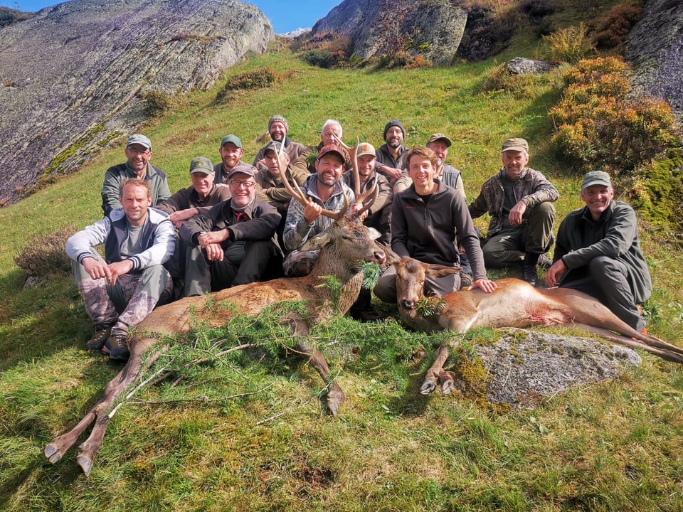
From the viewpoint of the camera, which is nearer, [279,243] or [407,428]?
[407,428]

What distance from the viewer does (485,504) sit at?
273 centimetres

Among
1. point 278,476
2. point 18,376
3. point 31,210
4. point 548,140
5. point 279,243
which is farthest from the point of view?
point 31,210

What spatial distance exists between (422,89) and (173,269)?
577 inches

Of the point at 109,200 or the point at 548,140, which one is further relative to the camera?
the point at 548,140

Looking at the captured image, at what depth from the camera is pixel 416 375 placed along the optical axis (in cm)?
405

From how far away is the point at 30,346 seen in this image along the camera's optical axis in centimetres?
559

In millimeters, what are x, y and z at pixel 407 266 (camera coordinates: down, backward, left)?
(118, -4793, -756)

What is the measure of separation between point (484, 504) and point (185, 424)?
7.57 feet

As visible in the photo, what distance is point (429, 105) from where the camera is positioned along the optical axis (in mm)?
15125

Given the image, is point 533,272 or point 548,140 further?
point 548,140

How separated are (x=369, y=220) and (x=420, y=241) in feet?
4.01

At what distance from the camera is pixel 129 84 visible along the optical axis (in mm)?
25688

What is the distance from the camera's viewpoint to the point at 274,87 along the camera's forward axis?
920 inches

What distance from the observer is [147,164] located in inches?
283

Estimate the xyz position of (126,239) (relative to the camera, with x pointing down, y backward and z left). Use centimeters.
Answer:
(-20, -502, 259)

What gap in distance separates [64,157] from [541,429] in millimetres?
24951

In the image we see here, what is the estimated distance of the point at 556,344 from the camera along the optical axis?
384cm

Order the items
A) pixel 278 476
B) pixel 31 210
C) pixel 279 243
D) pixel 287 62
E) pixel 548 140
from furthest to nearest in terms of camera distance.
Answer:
pixel 287 62 → pixel 31 210 → pixel 548 140 → pixel 279 243 → pixel 278 476

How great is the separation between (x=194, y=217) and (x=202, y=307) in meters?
1.62

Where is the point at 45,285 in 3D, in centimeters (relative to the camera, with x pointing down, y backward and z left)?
(59, -830, 588)

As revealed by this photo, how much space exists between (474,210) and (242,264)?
3.94 meters

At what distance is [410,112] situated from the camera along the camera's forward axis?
1490cm
